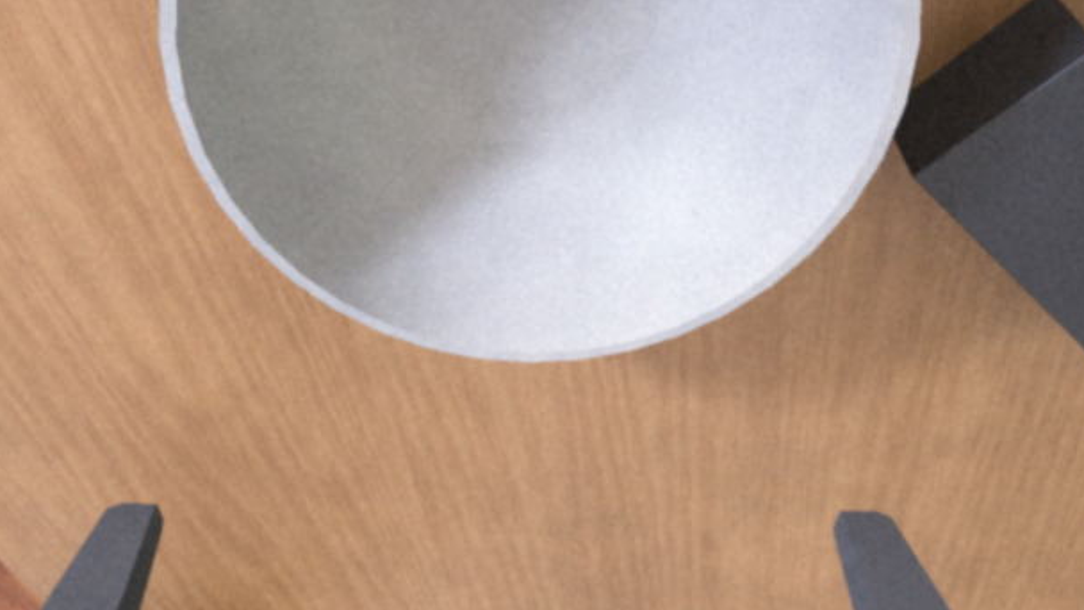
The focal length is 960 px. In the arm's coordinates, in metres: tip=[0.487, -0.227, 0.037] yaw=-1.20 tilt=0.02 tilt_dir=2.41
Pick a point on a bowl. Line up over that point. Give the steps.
Bowl: at (539, 93)
Spot straight below the gripper: (513, 67)
Offset right in the picture ≈ 0.007 m
Offset up in the picture ≈ -0.007 m
Picture right, in the arm's axes = (cos(yaw), sin(yaw)) = (cos(-1.20), sin(-1.20)) = (0.362, -0.932)
Picture up, in the arm's axes = (-sin(yaw), cos(yaw)) = (0.932, 0.362)
Move = offset right × picture right + offset up × picture up = 0.007 × (0.362, -0.932) + (-0.007) × (0.932, 0.362) = (-0.004, -0.009) m
Target = tip + move = (0.487, -0.227) + (-0.004, -0.009) = (0.483, -0.236) m
Length of the move = √((-0.004)² + (-0.009)²) = 0.010 m
Lined up before the move (within 0.02 m)? 0.010 < 0.02, so yes
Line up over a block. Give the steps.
Block: at (1038, 168)
Spot straight below the gripper: (513, 67)
Offset right in the picture ≈ 0.116 m
Offset up in the picture ≈ -0.011 m
Picture right, in the arm's axes = (cos(yaw), sin(yaw)) = (cos(-1.20), sin(-1.20)) = (0.362, -0.932)
Picture up, in the arm's axes = (-sin(yaw), cos(yaw)) = (0.932, 0.362)
Move = offset right × picture right + offset up × picture up = 0.116 × (0.362, -0.932) + (-0.011) × (0.932, 0.362) = (0.032, -0.112) m
Target = tip + move = (0.487, -0.227) + (0.032, -0.112) = (0.519, -0.339) m
Length of the move = √(0.032² + (-0.112)²) = 0.116 m
Lined up before the move (within 0.02 m)? 0.116 ≥ 0.02, so no
